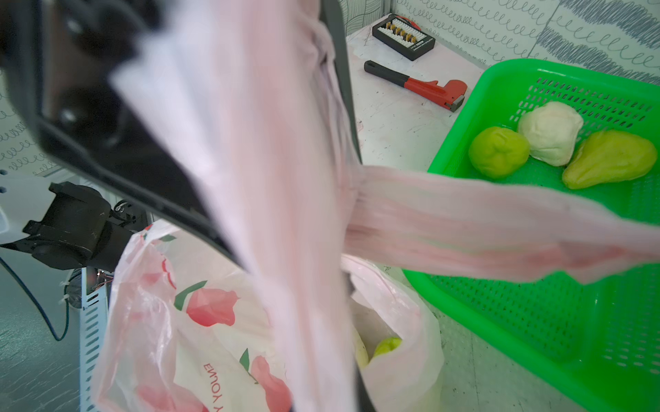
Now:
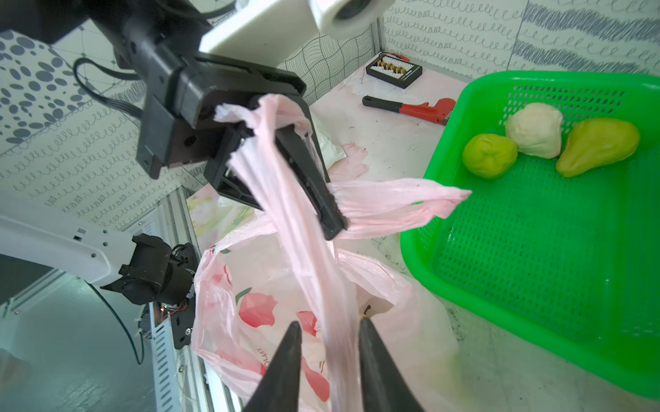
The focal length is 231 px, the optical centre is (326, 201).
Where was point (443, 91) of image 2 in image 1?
[455, 72]
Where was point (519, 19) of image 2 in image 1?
[556, 1]
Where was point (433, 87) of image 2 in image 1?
[443, 65]
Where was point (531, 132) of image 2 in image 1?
[548, 133]
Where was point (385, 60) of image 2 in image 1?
[395, 23]
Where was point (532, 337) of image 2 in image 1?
[534, 366]
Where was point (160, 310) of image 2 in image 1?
[95, 275]
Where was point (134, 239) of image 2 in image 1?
[53, 188]
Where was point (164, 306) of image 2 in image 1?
[101, 271]
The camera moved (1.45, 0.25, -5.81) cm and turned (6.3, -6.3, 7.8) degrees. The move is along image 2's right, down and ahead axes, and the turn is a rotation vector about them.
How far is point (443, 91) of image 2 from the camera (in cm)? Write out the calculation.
Same point in image 1: (455, 72)
Lens distortion: small, but non-square pixels can throw off triangulation
Depth by eye ≈ 53.9 cm
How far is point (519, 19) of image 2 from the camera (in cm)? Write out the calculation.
Same point in image 1: (556, 1)
Lens distortion: small, but non-square pixels can throw off triangulation
Depth by eye ≈ 41.8 cm
